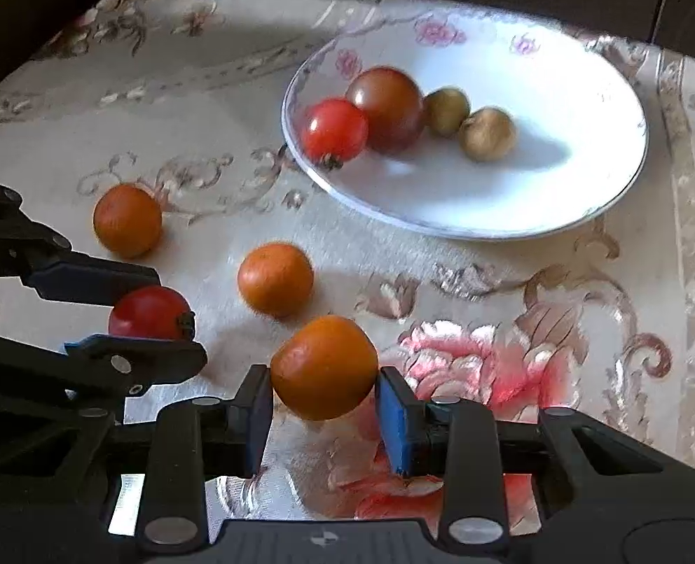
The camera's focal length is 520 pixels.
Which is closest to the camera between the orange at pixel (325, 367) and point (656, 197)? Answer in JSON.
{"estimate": "orange at pixel (325, 367)"}
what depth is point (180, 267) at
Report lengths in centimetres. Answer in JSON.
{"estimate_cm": 23.7}
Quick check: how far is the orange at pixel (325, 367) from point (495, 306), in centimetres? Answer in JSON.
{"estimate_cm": 10.0}
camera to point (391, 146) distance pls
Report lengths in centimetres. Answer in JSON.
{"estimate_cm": 24.0}
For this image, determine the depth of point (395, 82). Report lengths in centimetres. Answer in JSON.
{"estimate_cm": 22.9}
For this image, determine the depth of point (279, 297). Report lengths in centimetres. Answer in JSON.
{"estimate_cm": 20.4}
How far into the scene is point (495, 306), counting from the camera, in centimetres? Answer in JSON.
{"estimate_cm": 21.0}
